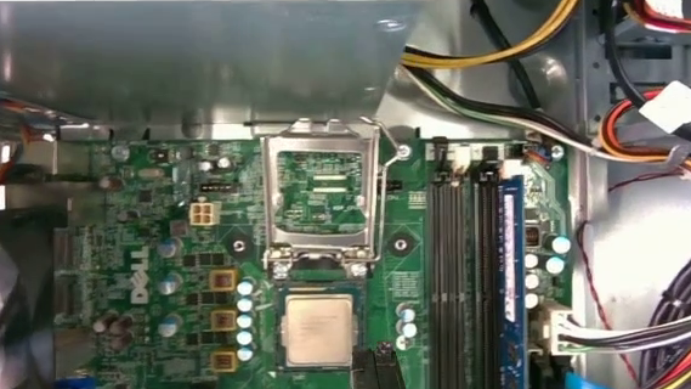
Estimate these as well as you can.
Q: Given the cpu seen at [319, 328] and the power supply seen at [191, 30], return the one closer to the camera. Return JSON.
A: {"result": "power supply"}
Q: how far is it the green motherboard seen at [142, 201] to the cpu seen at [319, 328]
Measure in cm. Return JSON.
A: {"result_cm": 10.2}
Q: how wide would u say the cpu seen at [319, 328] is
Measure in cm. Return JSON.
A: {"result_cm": 3.3}
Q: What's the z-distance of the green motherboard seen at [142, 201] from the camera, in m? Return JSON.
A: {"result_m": 0.224}
